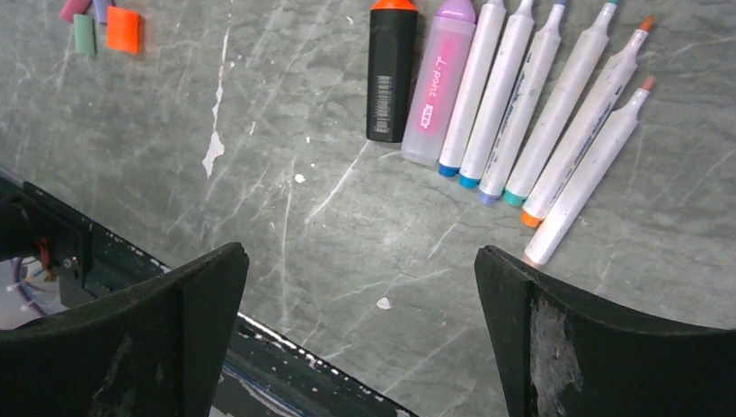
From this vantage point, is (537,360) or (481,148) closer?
(537,360)

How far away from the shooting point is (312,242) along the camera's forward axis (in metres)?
0.29

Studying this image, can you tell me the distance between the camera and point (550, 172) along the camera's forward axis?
0.656 ft

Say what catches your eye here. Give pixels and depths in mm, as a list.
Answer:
- black highlighter [392,73]: 220 mm
- pink highlighter [437,90]: 212 mm

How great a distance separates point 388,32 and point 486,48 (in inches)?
2.12

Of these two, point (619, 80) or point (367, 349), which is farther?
point (367, 349)

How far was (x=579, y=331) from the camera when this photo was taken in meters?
0.07

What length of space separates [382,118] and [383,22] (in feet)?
0.17

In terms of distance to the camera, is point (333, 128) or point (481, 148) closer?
point (481, 148)

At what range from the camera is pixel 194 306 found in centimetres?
10.8

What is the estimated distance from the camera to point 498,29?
0.20 metres

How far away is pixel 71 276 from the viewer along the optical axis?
1.394 feet

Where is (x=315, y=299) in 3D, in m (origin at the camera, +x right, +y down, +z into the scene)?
(-0.040, 0.070, 0.300)

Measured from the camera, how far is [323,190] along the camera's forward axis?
0.27 metres

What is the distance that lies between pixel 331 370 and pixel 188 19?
0.951 feet

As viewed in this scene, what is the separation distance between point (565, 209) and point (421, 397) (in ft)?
0.56

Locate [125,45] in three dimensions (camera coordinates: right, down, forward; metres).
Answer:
(-0.191, -0.129, 0.307)

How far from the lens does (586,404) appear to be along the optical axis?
7.1 centimetres
